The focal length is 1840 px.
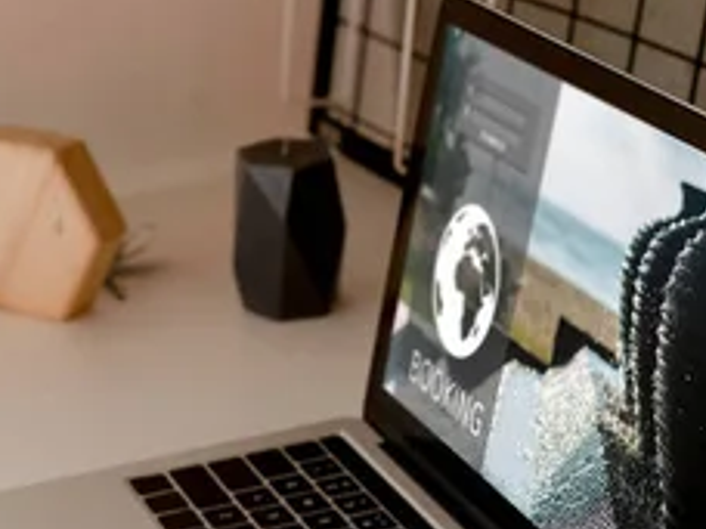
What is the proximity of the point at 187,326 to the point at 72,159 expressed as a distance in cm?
13

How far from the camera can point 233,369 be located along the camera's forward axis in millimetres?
1155

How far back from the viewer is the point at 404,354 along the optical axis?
101cm

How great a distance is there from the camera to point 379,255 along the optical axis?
1337 millimetres

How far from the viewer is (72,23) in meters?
1.36

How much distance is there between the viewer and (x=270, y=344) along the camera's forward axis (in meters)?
1.19

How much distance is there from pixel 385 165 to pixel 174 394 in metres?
0.40

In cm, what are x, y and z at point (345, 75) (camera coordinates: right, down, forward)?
(-1, -15, 149)

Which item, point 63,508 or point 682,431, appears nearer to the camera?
point 682,431

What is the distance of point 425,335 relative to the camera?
995mm

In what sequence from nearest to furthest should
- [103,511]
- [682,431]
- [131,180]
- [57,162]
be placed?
[682,431]
[103,511]
[57,162]
[131,180]

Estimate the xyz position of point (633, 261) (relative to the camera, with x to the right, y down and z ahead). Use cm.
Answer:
(13, 0, 84)

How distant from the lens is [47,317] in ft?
3.95

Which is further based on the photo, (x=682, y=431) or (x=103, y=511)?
(x=103, y=511)

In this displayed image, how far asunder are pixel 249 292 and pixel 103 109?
0.82 ft

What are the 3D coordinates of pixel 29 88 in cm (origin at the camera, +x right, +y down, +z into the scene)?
(-24, -13, 136)

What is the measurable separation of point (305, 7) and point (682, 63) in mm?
392

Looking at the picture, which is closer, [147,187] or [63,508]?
[63,508]

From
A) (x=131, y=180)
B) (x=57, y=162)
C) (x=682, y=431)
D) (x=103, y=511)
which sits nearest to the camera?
(x=682, y=431)

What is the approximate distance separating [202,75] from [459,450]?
0.57m

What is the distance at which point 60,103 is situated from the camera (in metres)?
1.38

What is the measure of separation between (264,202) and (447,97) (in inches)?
9.9

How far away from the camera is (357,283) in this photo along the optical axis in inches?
50.9
